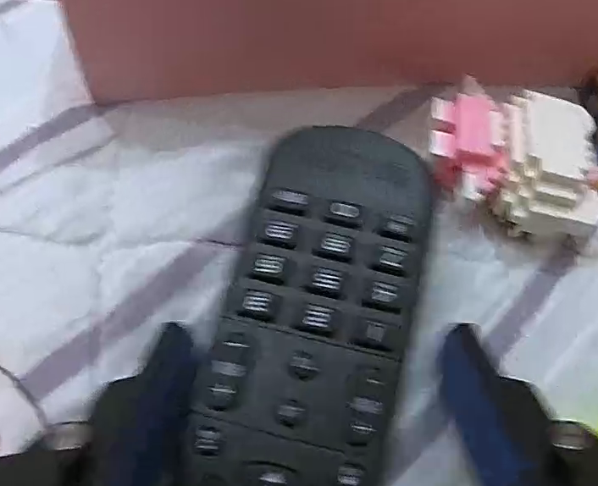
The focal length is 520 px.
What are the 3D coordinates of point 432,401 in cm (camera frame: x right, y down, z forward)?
(3.1, 3.8, 11.7)

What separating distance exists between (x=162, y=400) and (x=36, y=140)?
0.089 m

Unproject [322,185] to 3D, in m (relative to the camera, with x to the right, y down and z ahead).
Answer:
(0.006, -0.014, 0.126)

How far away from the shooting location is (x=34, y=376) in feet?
0.356

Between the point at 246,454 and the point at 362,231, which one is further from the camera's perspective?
the point at 362,231

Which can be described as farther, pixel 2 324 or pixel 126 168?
pixel 126 168

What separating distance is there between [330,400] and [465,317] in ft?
0.145

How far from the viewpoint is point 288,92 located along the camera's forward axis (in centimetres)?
15.2

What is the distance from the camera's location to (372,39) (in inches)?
5.47

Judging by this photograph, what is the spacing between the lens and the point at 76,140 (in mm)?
138

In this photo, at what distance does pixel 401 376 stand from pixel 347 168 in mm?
52

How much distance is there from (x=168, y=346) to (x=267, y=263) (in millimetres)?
29

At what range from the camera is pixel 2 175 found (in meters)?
0.130

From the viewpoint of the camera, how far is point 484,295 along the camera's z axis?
0.130 metres

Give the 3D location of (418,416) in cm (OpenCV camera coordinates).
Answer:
(2.7, 4.1, 11.5)

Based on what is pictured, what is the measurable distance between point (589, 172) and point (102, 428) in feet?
0.465

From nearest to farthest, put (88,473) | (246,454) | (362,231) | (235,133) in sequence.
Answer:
(88,473) < (246,454) < (362,231) < (235,133)

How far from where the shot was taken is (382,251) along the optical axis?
4.72 inches

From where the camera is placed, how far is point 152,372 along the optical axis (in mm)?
96

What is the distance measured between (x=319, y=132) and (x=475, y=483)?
0.096 metres

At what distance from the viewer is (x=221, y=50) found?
13.5 cm

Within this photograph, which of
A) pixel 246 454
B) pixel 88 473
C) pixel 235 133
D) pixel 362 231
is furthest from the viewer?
pixel 235 133

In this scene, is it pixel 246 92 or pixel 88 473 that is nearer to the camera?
pixel 88 473
